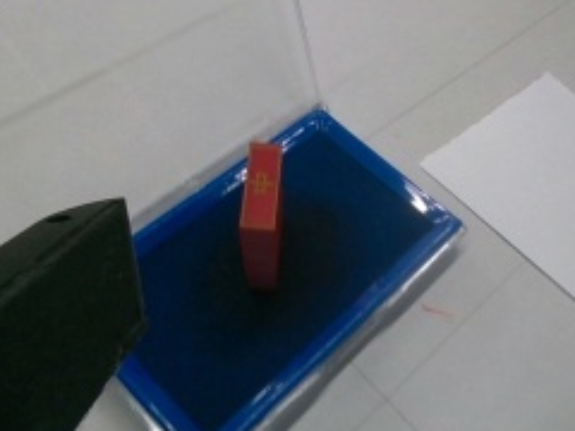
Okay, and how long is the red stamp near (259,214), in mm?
I make the red stamp near (259,214) about 50 millimeters.
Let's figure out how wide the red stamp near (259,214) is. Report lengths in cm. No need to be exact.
roughly 1 centimeter
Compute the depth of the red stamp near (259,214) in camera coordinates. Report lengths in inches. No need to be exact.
It's roughly 6 inches from the lens.
